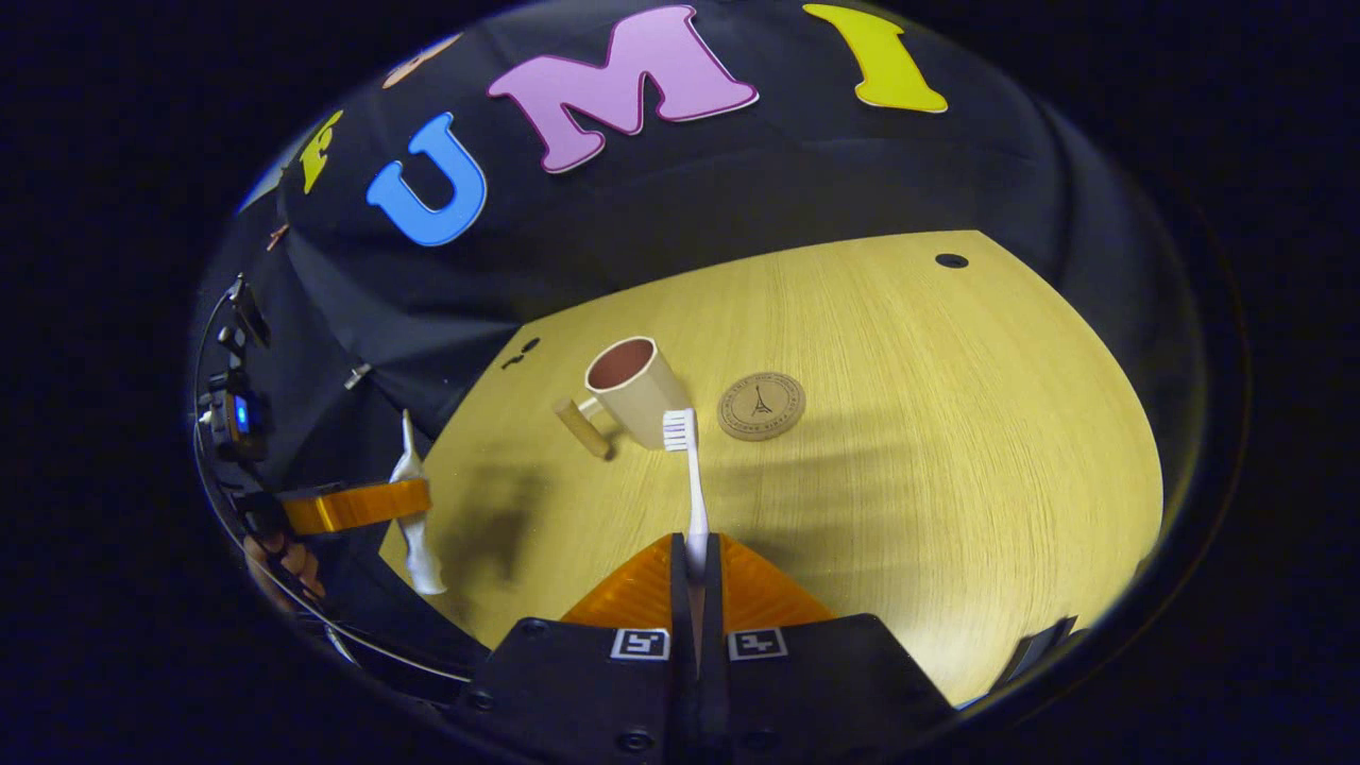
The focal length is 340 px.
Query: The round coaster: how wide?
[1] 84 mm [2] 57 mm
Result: [1] 84 mm
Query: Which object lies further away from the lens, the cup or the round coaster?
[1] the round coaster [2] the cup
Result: [1] the round coaster
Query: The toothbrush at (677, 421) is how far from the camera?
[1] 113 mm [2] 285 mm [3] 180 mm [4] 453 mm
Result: [3] 180 mm
